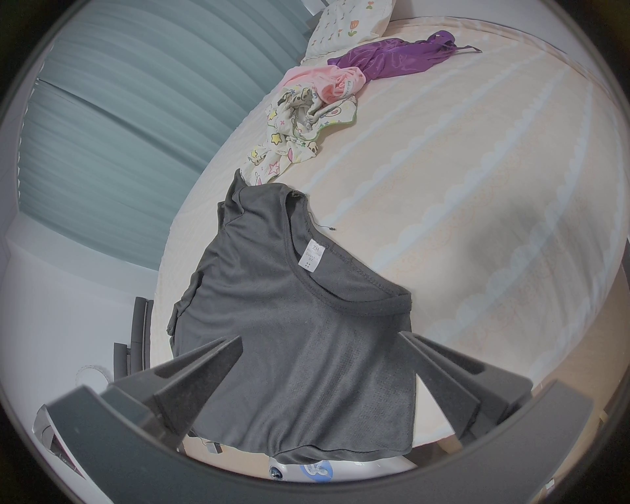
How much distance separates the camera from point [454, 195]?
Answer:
about 12.0 cm
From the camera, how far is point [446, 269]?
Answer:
about 11.1 cm
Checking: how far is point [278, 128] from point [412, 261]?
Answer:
about 28.7 cm
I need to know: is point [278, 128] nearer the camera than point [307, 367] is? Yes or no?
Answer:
no
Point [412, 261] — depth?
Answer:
about 12.9 cm
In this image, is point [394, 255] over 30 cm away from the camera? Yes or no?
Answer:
no
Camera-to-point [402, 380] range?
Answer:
about 9.9 cm
